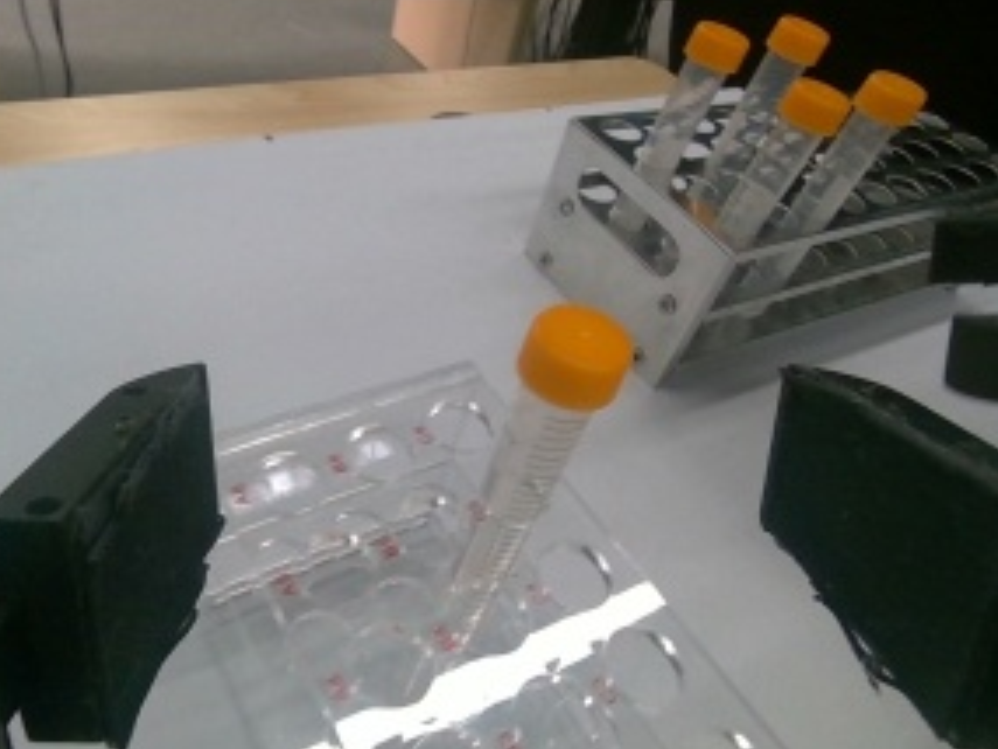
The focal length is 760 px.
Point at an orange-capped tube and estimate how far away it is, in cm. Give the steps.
Pixel: (576, 348)
Opposite edges: (448, 609), (597, 312)
Size in the image = sqrt((597 - 448)^2 + (609 - 312)^2) = 332 px
True size ≈ 7.0 cm
Depth = focal length * true size / size in the image = 760 * 7.0 / 332 = 16.0 cm
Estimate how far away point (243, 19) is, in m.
2.27
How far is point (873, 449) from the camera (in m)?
0.08
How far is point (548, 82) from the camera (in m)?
0.59
